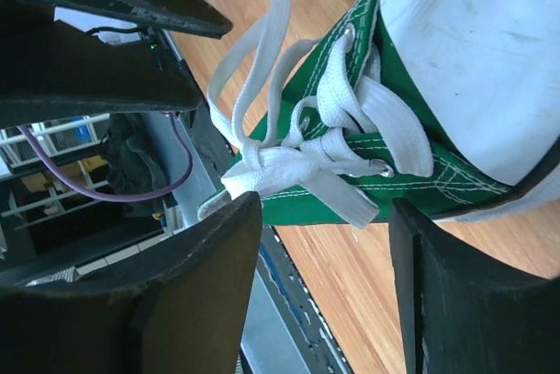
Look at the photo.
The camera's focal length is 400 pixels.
gap between jaw tips and the toe cap at (496, 54)?
Approx. 84mm.
